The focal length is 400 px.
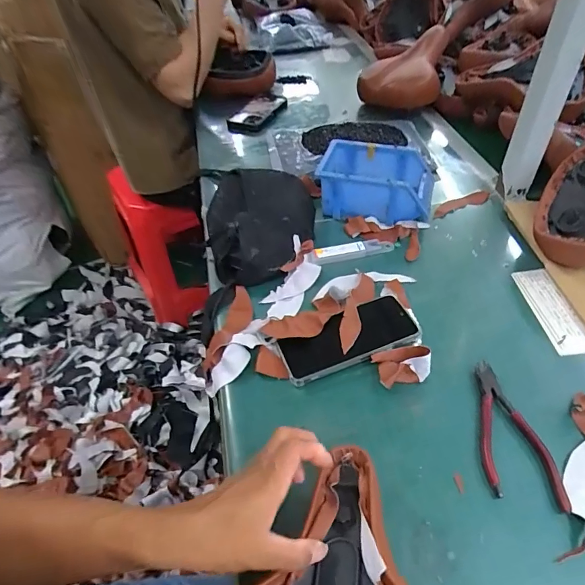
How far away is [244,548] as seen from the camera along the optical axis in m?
0.269

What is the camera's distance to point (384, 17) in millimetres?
1318

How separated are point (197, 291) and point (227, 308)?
100.4 cm

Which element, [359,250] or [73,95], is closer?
[359,250]

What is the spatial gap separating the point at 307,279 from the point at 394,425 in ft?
0.781

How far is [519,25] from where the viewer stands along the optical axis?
1034 mm

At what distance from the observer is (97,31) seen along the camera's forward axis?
959 millimetres

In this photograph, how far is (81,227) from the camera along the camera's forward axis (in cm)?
188.5

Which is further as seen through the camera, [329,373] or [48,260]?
[48,260]

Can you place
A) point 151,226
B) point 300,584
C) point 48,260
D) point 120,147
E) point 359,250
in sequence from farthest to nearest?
point 48,260 > point 151,226 > point 120,147 > point 359,250 > point 300,584

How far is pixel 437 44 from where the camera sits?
1.002m

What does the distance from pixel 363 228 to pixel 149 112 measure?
69.4 centimetres

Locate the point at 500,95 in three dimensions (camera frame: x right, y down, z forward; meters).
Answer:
(0.467, -0.433, 0.907)

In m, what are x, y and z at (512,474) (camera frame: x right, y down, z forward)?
(0.215, 0.177, 0.354)

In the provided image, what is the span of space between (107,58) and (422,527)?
1.099m

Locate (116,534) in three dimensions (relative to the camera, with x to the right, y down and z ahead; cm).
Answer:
(-12.2, 17.1, 28.4)

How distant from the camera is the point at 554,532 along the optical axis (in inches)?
12.30

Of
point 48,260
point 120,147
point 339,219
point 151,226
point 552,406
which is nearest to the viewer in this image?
point 552,406

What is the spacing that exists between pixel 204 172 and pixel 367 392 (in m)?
0.571

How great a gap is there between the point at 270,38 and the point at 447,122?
0.828 meters

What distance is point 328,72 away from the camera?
126.1cm

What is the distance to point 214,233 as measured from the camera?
1.970ft

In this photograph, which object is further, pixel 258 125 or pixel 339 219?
pixel 258 125
